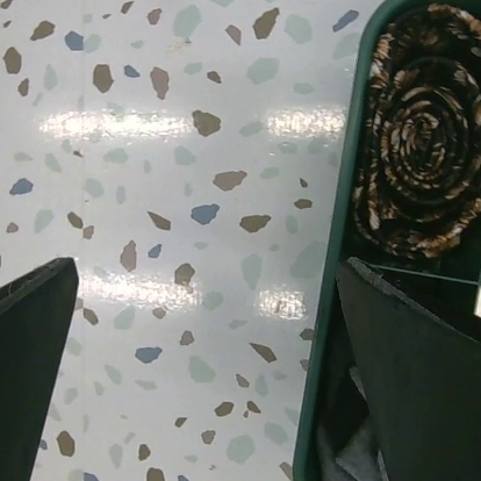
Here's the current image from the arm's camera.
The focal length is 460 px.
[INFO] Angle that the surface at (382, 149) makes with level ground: 63°
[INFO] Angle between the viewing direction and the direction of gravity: 12°
